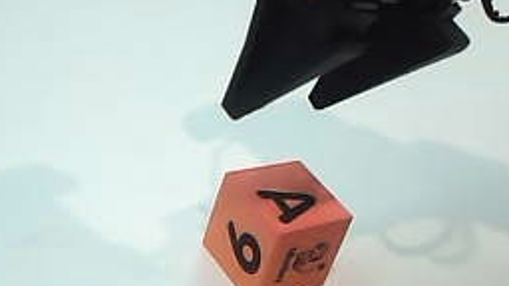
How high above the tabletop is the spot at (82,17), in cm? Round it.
Approximately 0 cm
